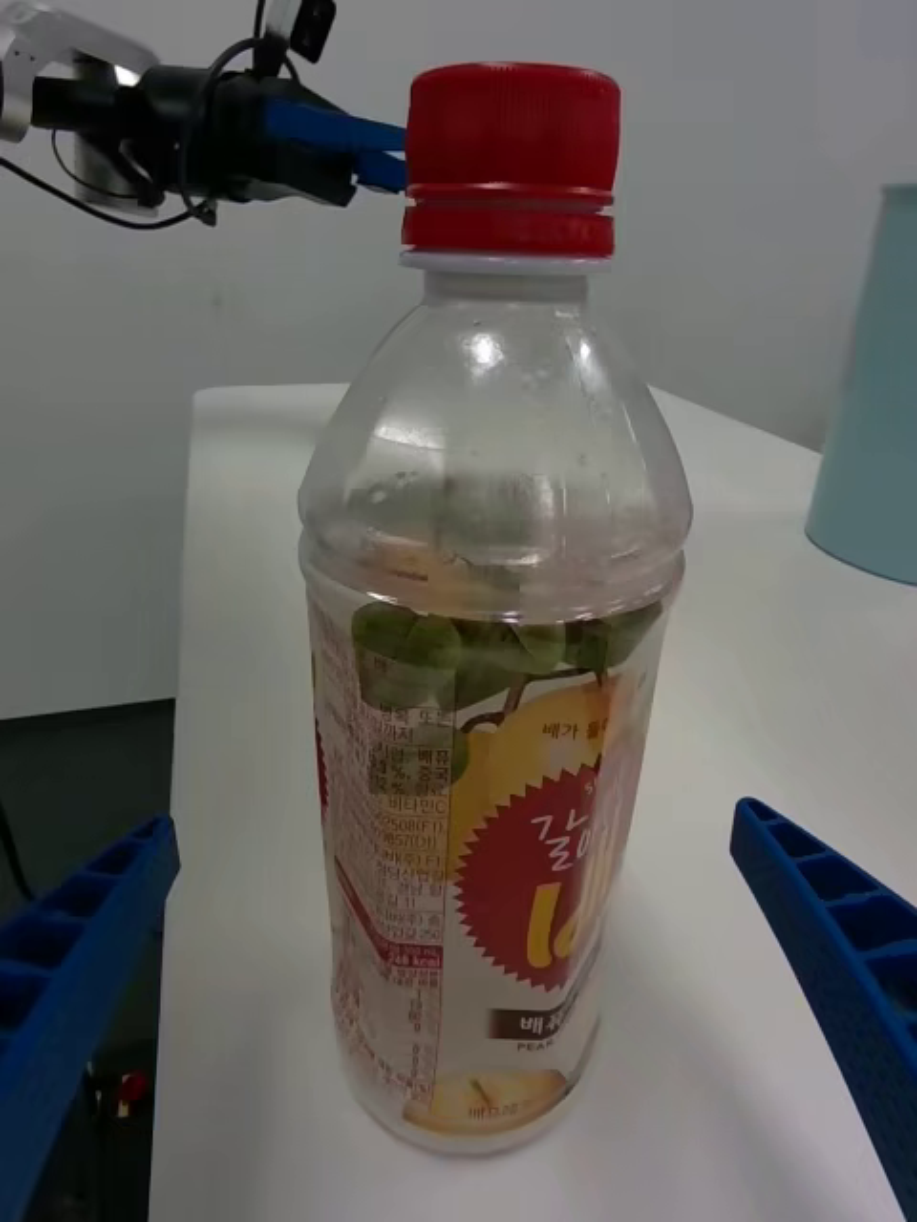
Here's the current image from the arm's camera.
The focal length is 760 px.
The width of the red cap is 3 centimeters.
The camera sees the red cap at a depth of 10 centimeters.
